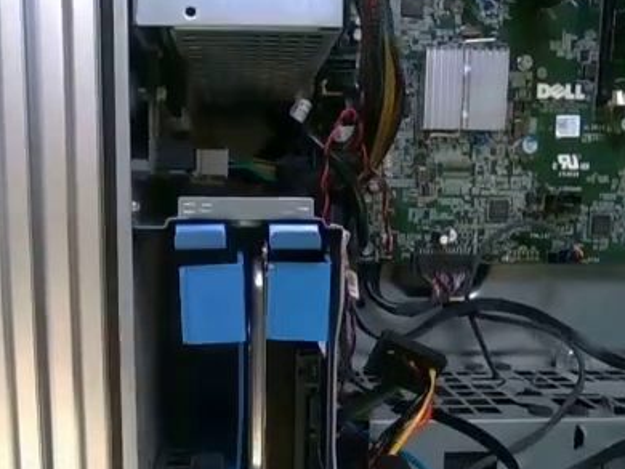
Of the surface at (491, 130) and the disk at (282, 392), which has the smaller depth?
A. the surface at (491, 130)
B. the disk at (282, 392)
B. the disk at (282, 392)
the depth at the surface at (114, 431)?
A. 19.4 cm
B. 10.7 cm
A. 19.4 cm
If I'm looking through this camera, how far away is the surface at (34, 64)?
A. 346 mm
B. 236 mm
A. 346 mm
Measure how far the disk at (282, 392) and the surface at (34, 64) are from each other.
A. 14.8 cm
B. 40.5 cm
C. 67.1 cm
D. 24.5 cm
D. 24.5 cm
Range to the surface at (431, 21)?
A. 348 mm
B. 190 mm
A. 348 mm
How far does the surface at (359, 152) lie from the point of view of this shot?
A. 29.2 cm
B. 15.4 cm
A. 29.2 cm
